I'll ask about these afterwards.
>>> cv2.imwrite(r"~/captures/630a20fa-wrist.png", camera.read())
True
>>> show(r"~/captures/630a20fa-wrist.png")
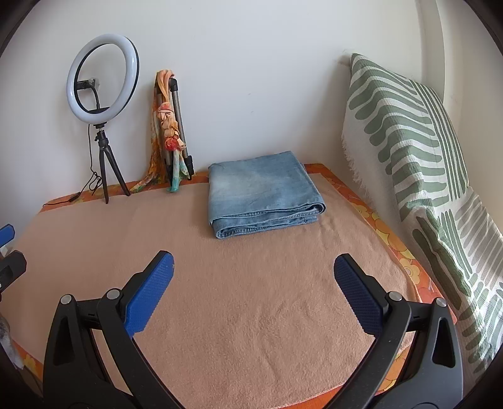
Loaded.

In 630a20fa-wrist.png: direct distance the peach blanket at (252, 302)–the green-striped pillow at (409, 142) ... 52.5 centimetres
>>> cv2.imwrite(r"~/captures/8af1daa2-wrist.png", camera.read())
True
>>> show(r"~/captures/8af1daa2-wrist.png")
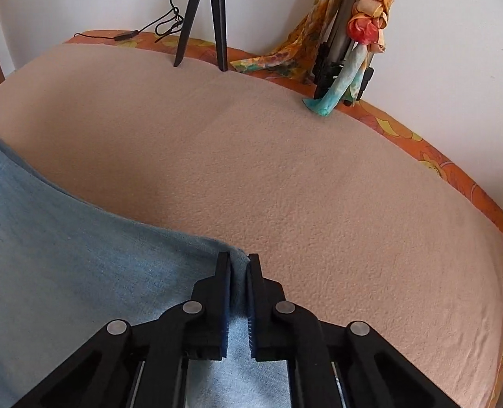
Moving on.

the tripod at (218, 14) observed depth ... 26.1 centimetres
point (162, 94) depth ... 28.1 centimetres
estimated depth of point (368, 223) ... 22.5 centimetres
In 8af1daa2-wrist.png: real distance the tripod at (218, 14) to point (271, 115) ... 17.2 centimetres
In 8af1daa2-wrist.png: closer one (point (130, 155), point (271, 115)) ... Point (130, 155)
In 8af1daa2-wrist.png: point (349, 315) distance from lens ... 17.3 centimetres
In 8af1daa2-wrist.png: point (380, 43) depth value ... 20.0 centimetres
